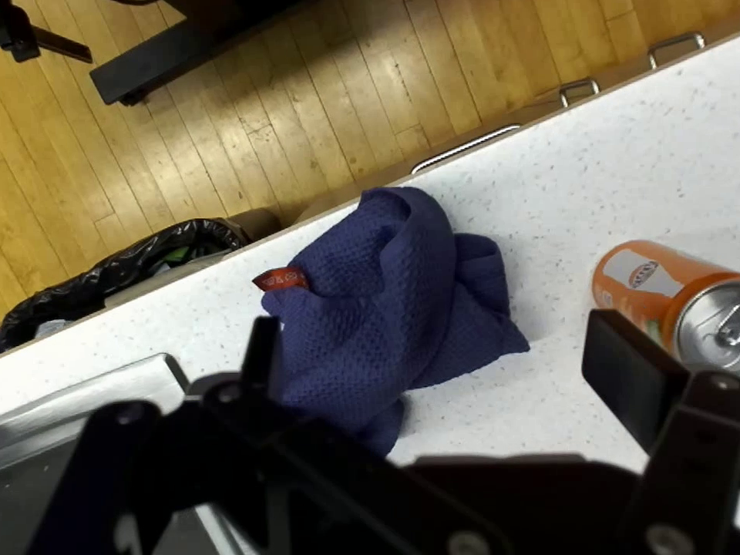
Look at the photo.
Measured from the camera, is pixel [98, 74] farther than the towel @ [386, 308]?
Yes
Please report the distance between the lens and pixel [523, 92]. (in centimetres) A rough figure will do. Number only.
118
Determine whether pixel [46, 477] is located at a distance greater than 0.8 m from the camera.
No
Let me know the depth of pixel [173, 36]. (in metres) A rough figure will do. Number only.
1.06
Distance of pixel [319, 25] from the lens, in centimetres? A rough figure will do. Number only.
114
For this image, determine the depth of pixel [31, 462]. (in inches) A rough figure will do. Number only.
16
